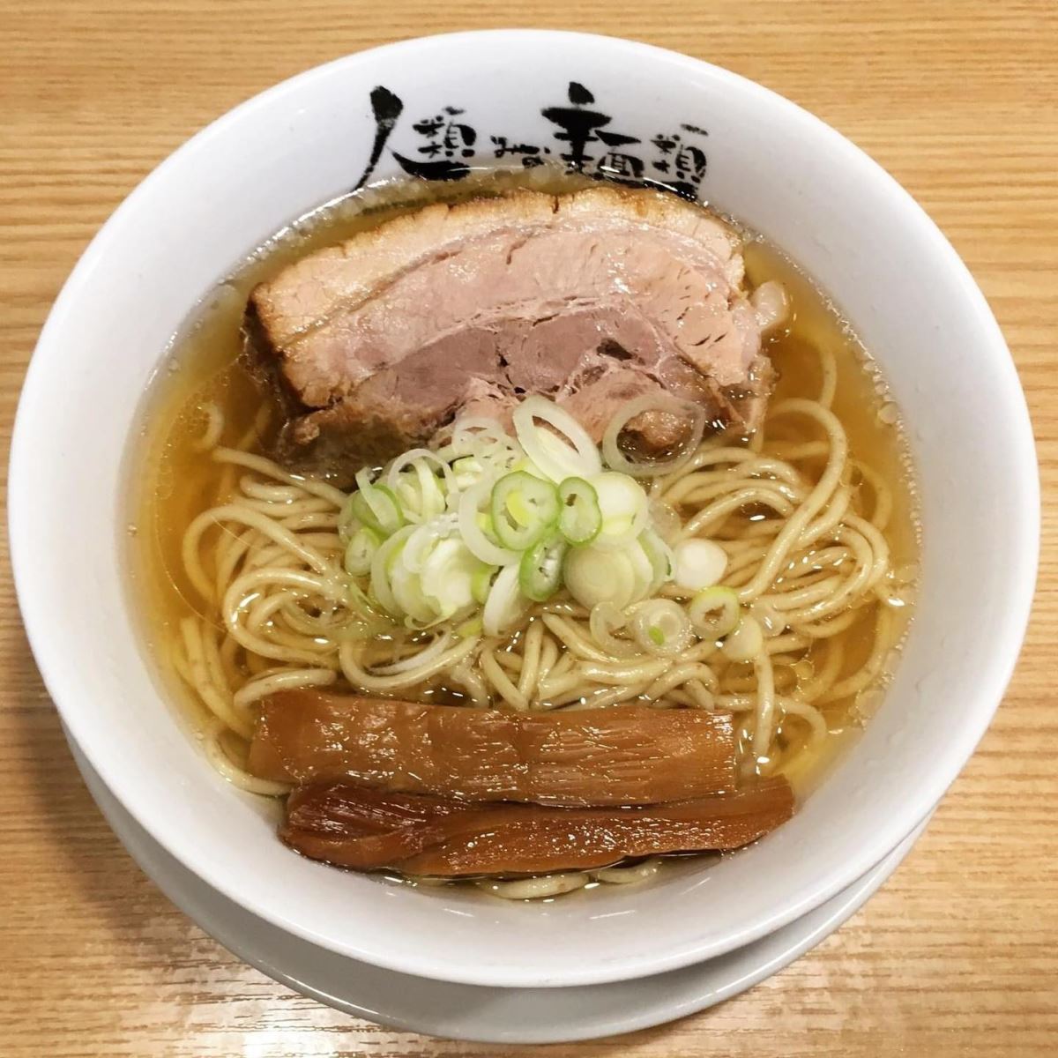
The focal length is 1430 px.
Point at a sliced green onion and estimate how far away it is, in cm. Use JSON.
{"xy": [555, 440], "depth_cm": 32.2}
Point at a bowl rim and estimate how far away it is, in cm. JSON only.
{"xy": [675, 954], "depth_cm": 25.1}
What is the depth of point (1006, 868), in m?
0.32
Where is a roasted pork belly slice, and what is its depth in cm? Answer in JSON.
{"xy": [508, 322], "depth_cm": 33.4}
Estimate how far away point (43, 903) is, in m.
0.31
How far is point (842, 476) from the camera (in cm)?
33.4
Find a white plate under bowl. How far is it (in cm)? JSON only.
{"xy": [473, 999], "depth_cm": 28.9}
